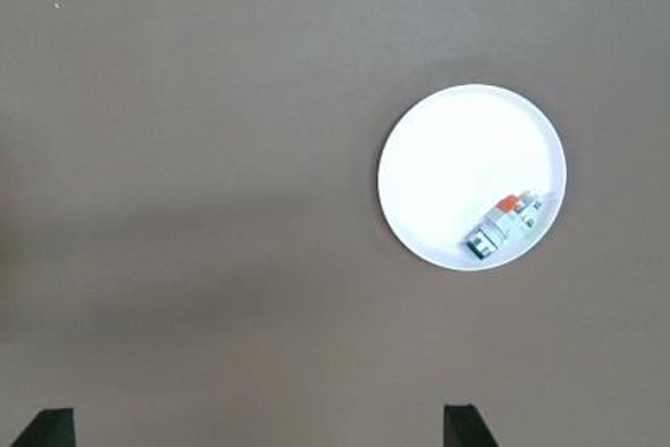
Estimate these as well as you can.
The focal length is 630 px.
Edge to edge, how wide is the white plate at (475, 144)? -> 18.6 centimeters.
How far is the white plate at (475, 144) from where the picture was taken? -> 62.0 centimeters.
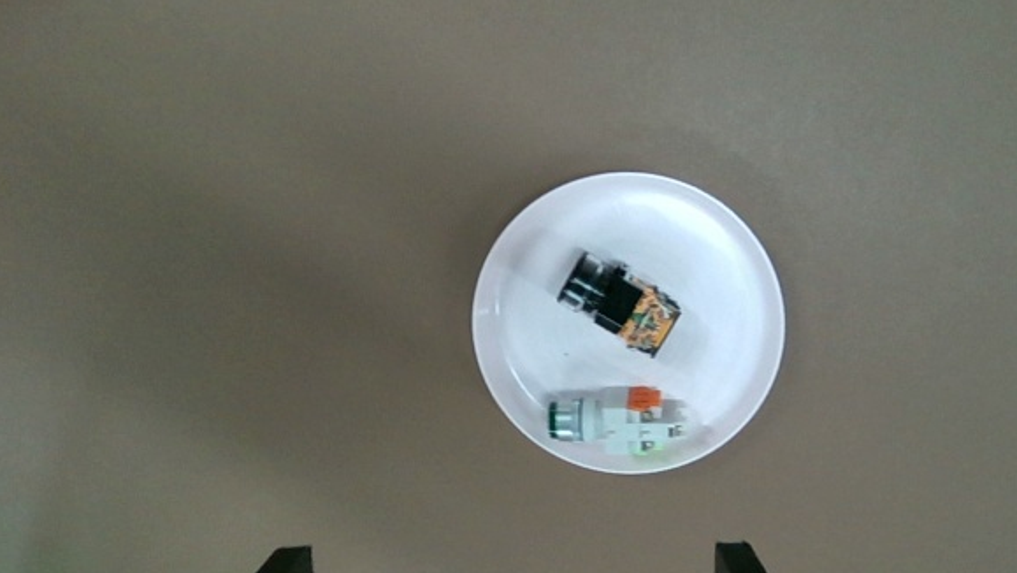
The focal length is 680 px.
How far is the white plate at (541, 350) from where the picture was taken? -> 42.8 centimeters.
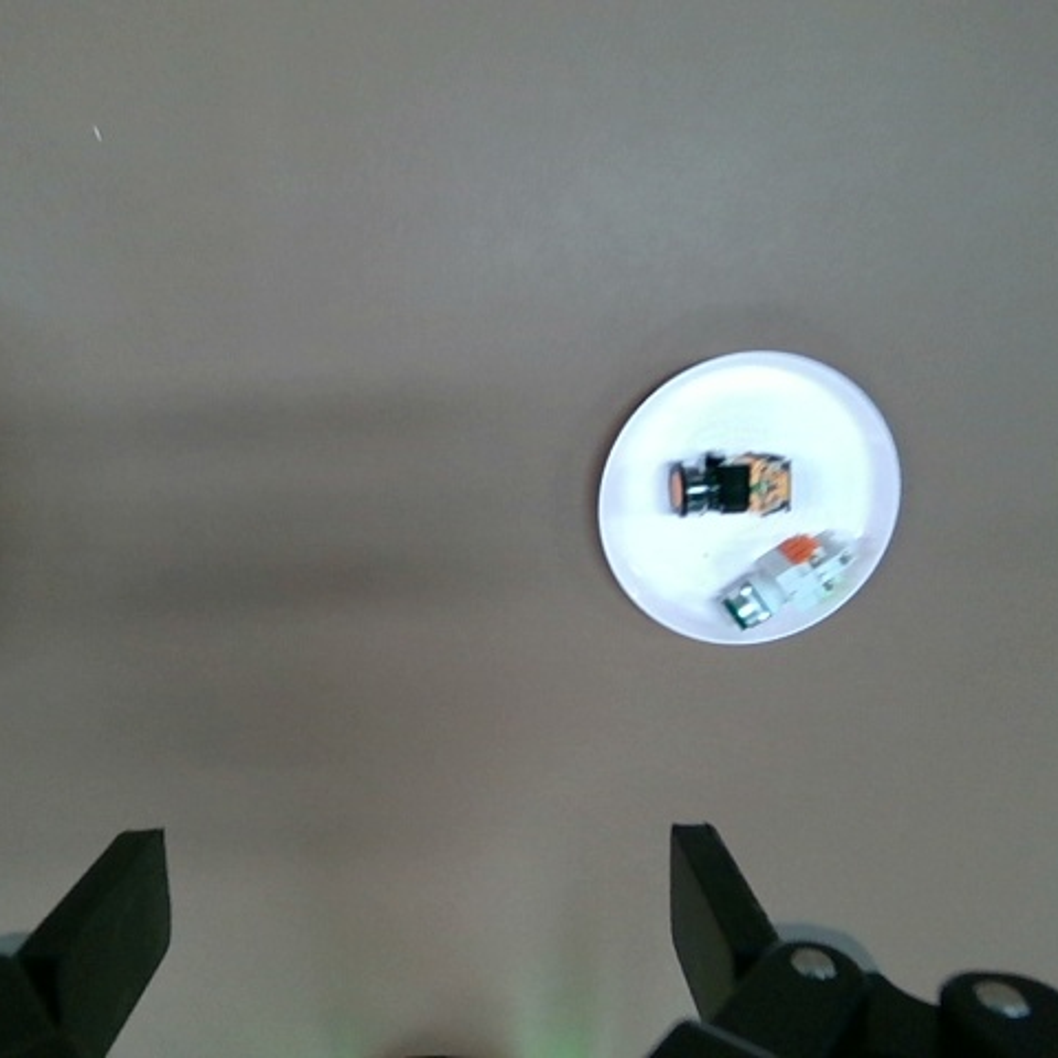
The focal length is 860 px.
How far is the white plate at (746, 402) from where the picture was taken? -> 52.0 centimeters.
